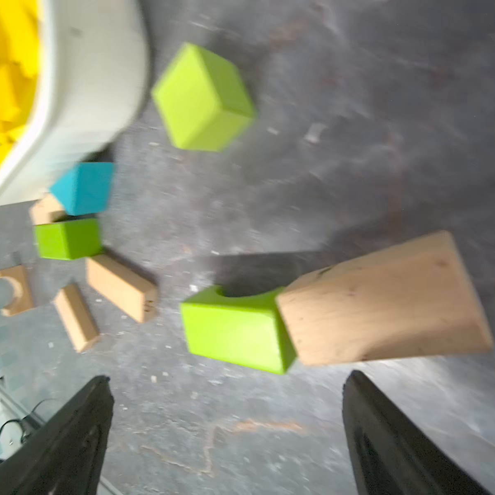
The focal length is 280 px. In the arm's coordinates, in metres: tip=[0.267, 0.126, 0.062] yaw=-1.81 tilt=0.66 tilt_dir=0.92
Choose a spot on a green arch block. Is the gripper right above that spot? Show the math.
Green arch block: pixel (232, 330)
Spot straight below the gripper: (269, 349)
Error right in the picture ≈ -0.021 m
Error up in the picture ≈ 0.001 m
Picture right, in the arm's axes = (cos(yaw), sin(yaw)) = (cos(-1.81), sin(-1.81)) = (-0.237, -0.972)
Picture up, in the arm's axes = (-sin(yaw), cos(yaw)) = (0.972, -0.237)
Move = error right × picture right + error up × picture up = -0.021 × (-0.237, -0.972) + 0.001 × (0.972, -0.237) = (0.006, 0.020) m
Goal = tip + move = (0.267, 0.126) + (0.006, 0.020) = (0.273, 0.146) m
Length of the move = √(0.006² + 0.020²) = 0.021 m
Lined up (within 0.02 m)? 0.021 ≥ 0.02, so no
